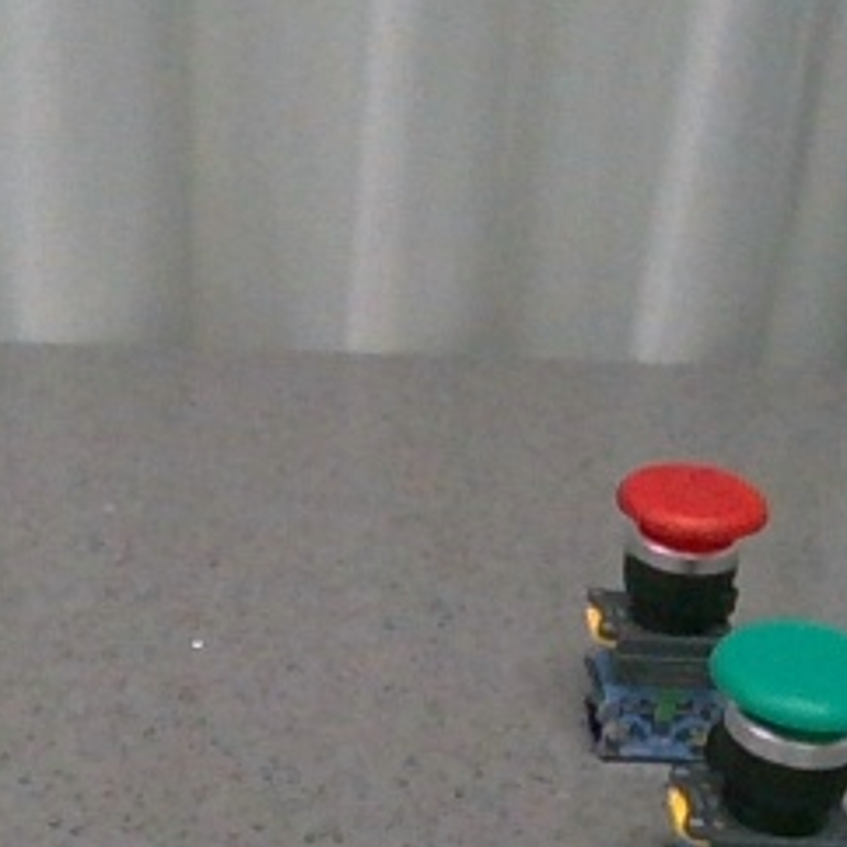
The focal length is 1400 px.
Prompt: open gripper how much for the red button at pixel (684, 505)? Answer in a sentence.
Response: From the image, the width of the red button at pixel (684, 505) is estimated at 35 millimetres.

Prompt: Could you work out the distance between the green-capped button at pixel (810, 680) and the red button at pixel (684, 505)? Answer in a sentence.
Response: The distance from the green-capped button at pixel (810, 680) to the red button at pixel (684, 505) is 93 millimetres.

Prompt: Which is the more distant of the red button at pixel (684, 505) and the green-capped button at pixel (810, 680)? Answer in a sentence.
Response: Depth comparison of the red button at pixel (684, 505) and the green-capped button at pixel (810, 680): the farther is the red button.

